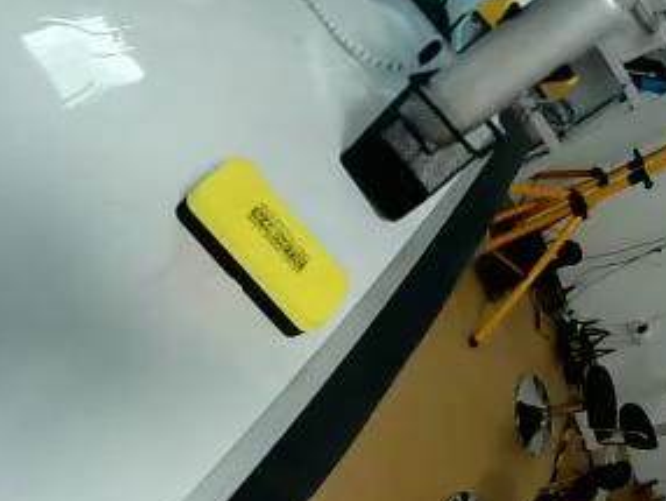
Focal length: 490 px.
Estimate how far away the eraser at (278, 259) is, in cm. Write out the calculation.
True size ~ 11.3 cm
Edges: (203, 175), (331, 319)
Size in pixels = sqrt((331 - 203)**2 + (319 - 175)**2) = 193 px
Distance = focal length * true size / size in pixels = 490 * 11.3 / 193 = 28.7 cm
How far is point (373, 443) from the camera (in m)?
1.361
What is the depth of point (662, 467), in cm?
250.6
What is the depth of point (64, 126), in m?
0.258
